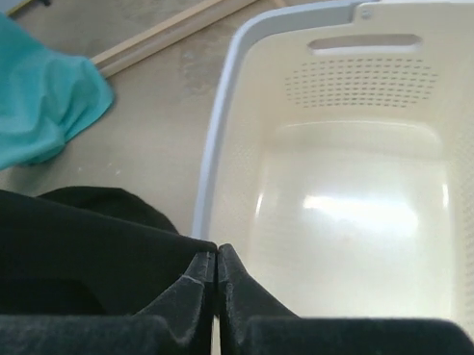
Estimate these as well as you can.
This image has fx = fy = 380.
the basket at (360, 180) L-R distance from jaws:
18.6 cm right
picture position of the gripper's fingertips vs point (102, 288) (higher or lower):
higher
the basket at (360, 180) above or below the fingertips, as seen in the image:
above
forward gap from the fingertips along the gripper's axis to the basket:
26.2 cm
